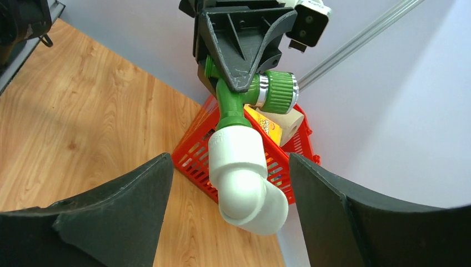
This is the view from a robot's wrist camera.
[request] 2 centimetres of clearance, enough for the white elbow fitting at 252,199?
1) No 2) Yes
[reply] 1
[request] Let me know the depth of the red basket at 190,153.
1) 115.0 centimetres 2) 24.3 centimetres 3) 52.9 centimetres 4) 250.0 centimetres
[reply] 3
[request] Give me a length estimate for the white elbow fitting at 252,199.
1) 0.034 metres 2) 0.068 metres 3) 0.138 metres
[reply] 2
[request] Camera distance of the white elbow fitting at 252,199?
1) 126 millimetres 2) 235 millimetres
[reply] 1
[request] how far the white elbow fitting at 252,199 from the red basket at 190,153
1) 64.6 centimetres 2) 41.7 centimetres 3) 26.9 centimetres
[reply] 2
